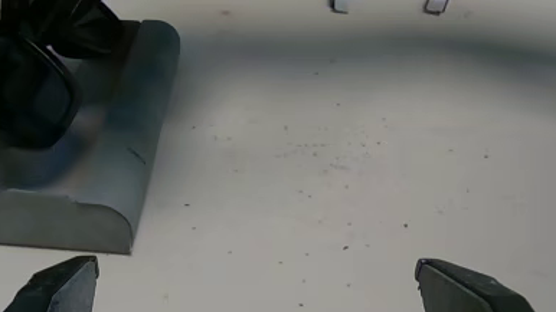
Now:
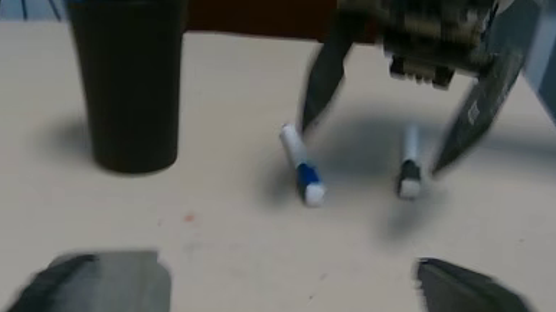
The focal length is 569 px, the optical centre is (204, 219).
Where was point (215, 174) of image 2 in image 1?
out of view
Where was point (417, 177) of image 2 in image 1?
out of view
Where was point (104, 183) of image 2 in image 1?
out of view
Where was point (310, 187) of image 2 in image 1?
out of view
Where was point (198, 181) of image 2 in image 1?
out of view
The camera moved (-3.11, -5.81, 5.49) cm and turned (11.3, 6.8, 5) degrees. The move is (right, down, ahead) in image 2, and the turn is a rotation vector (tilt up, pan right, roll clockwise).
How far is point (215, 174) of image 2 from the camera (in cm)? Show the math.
In image 1: out of view, so can't triangulate
Depth: about 38.0 cm
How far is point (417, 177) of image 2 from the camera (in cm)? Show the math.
In image 1: out of view, so can't triangulate
Depth: about 35.3 cm
